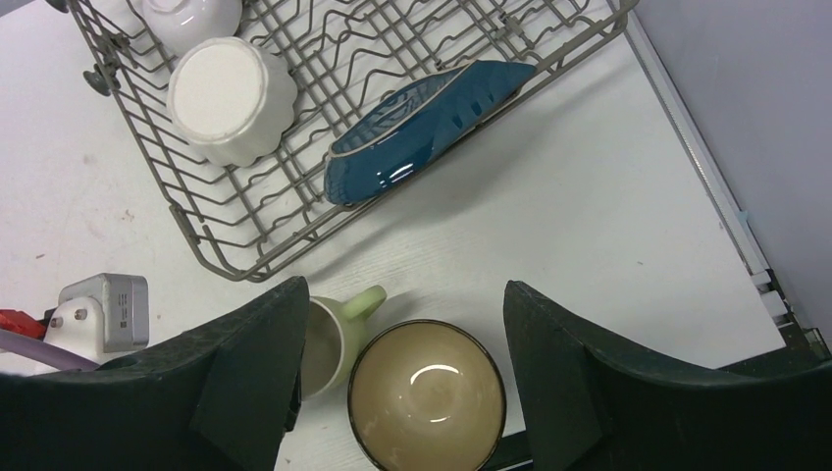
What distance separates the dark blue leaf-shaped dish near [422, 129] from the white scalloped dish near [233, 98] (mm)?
About 224 millimetres.
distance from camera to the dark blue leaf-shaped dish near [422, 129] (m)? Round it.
Close to 0.32 metres.
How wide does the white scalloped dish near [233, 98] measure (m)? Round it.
0.13 metres, roughly.
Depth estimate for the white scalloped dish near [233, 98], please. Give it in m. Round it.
It's roughly 0.43 metres from the lens.
